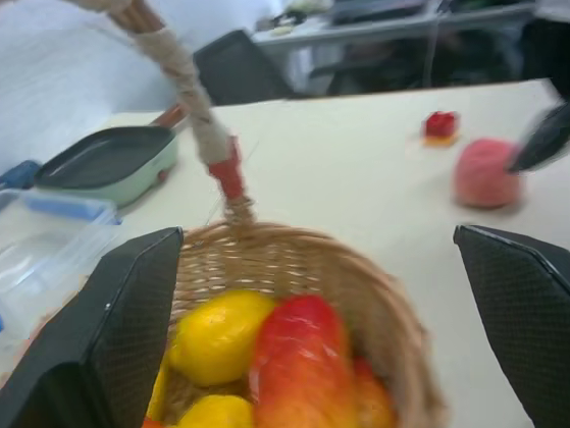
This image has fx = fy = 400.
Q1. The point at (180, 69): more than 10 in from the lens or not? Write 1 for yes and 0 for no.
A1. 0

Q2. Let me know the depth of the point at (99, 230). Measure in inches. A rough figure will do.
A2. 19 in

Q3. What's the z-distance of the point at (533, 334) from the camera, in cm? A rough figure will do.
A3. 7 cm

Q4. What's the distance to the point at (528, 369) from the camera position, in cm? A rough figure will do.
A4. 8 cm

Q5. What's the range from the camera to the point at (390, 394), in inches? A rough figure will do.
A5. 8 in

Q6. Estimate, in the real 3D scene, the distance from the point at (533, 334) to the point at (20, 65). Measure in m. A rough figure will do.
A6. 0.86 m

